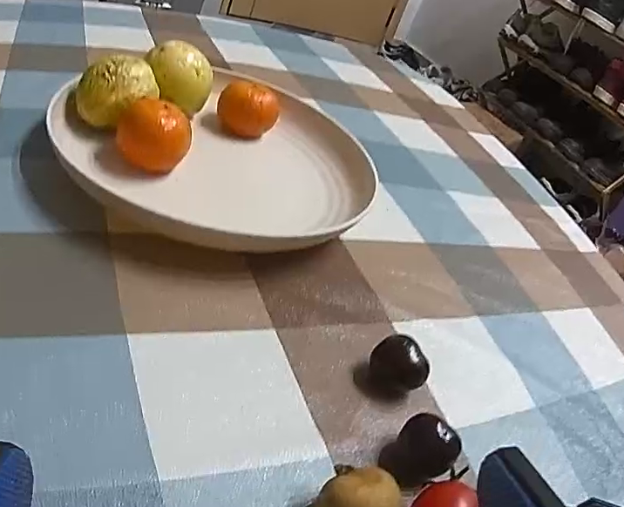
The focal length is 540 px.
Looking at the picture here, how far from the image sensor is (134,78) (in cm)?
31.5

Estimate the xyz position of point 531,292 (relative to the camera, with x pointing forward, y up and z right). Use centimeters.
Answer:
(38.6, -2.7, 16.8)

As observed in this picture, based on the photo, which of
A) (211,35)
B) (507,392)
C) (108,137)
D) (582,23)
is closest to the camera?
(507,392)

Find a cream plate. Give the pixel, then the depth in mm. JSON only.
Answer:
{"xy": [267, 199], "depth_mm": 338}

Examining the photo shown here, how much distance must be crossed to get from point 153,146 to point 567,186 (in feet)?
5.876

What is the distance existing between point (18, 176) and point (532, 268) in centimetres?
38.5

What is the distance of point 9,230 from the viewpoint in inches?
9.60

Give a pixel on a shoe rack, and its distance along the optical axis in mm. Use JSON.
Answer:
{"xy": [607, 33], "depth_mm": 1518}

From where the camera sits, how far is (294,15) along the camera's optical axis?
8.452ft

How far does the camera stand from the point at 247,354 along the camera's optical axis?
242mm

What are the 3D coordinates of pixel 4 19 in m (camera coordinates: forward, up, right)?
(0.456, 0.254, -0.312)

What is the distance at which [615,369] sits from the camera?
0.354m

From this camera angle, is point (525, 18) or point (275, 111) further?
point (525, 18)

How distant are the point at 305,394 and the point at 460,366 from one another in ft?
0.338

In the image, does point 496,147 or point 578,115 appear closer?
point 496,147

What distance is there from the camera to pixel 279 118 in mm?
420

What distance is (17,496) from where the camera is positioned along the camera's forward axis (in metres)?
0.092

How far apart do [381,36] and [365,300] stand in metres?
2.821

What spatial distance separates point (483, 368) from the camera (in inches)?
11.71
